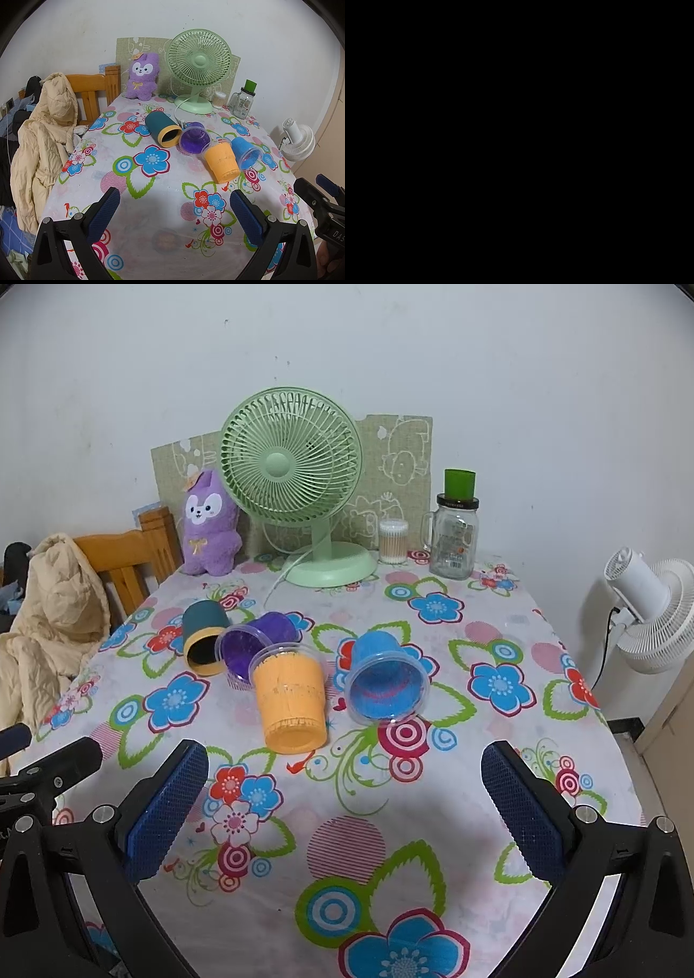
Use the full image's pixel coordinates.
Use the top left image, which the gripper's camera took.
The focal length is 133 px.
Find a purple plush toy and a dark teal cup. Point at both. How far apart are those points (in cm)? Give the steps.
Purple plush toy: at (142, 77), depth: about 47.3 cm
Dark teal cup: at (162, 129), depth: about 30.5 cm
Difference across the image: about 26.8 cm
Depth difference = 47.3 - 30.5 = 16.8 cm
Straight-line distance = sqrt(difference across the image^2 + depth difference^2) = sqrt(26.8^2 + 16.8^2) = 31.6 cm
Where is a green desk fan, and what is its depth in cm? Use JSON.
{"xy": [198, 71], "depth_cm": 36.7}
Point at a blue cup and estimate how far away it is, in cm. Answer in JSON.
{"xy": [247, 154], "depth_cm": 27.4}
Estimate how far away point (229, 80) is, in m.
0.56
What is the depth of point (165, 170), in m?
0.28
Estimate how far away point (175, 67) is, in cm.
38.0
